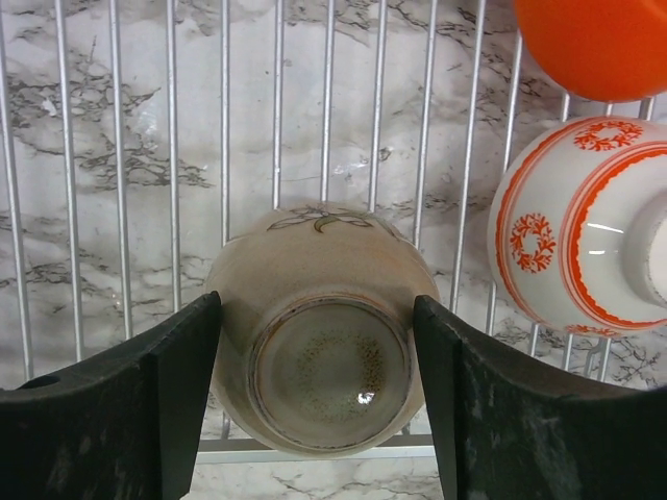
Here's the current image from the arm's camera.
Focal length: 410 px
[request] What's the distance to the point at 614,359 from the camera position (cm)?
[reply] 28.6
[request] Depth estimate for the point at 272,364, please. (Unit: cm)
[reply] 13.6
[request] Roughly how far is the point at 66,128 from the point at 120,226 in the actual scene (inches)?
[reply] 2.3
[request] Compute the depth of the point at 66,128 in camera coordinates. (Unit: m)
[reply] 0.220
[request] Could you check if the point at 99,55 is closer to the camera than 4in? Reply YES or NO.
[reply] NO.
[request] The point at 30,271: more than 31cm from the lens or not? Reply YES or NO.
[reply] NO.
